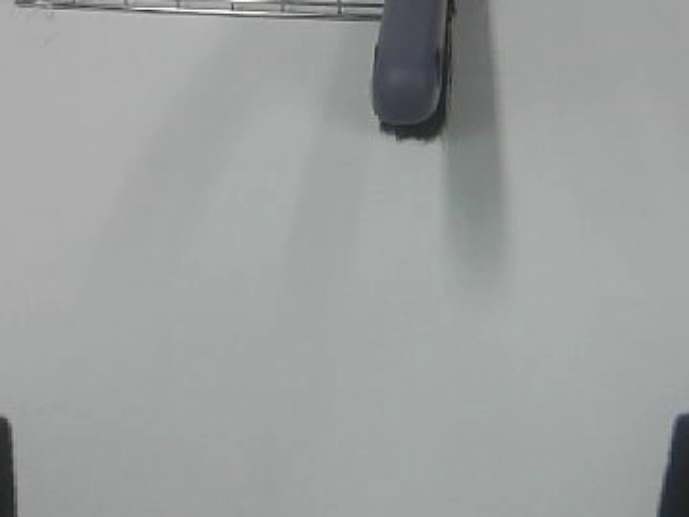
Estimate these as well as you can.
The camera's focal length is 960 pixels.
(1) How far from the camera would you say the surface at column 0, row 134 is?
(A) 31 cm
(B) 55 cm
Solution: B
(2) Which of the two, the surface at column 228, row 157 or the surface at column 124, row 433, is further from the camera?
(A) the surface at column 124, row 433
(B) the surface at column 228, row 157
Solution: B
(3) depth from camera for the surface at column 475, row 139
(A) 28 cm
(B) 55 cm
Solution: B
